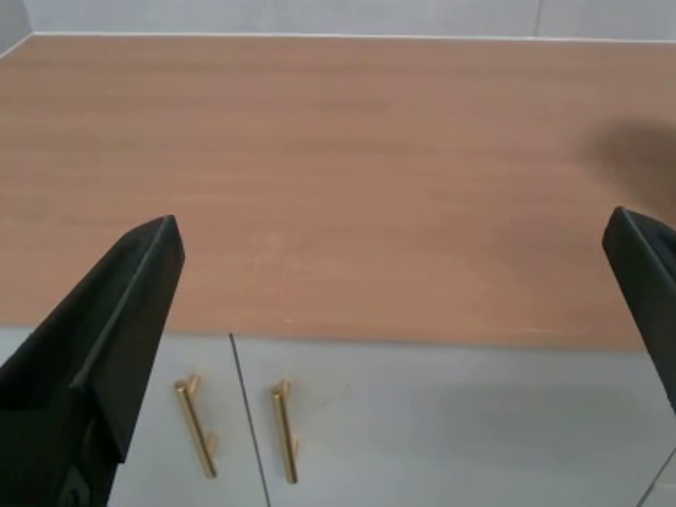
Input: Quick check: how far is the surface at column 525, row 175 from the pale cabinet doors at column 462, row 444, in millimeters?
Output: Around 278 mm, point to point.
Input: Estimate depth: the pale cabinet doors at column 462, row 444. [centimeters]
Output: 54.2 cm.
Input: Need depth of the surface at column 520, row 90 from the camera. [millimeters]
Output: 747 mm or so.
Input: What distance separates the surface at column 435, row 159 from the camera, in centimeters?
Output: Maybe 60.5 cm.
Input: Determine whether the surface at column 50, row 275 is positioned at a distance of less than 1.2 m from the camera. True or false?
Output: True.
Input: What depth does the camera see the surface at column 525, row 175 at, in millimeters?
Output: Somewhere near 582 mm.
